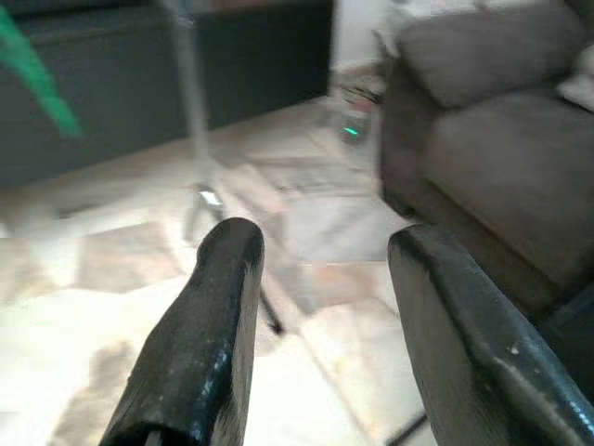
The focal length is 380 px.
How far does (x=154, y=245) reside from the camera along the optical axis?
3.633 ft

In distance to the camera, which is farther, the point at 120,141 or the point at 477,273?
the point at 120,141

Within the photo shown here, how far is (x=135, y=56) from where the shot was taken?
92.5 centimetres

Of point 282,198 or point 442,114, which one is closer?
point 442,114

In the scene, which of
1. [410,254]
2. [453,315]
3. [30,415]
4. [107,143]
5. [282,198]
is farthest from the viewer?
[282,198]

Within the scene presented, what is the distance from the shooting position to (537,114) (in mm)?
841

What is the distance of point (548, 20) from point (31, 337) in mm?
1489

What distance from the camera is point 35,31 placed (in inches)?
33.66

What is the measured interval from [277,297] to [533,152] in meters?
0.686

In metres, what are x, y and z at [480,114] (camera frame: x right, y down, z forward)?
(0.412, -0.240, 0.861)

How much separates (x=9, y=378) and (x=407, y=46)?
1192mm

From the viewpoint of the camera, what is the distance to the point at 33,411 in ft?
2.576

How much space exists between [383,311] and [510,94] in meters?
0.607

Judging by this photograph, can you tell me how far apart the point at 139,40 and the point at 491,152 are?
86.9cm

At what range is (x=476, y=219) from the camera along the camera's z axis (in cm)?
89.2

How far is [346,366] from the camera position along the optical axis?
856 millimetres

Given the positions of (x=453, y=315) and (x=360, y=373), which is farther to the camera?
(x=360, y=373)

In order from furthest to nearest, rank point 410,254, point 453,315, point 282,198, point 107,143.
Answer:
1. point 282,198
2. point 107,143
3. point 410,254
4. point 453,315

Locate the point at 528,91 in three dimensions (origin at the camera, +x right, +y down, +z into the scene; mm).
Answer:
(542, -303, 889)

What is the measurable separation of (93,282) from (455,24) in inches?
44.25

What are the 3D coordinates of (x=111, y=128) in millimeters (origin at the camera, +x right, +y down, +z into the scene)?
(-501, -240, 992)

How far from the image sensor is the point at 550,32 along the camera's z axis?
917 millimetres

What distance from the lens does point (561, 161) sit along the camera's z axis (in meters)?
0.805
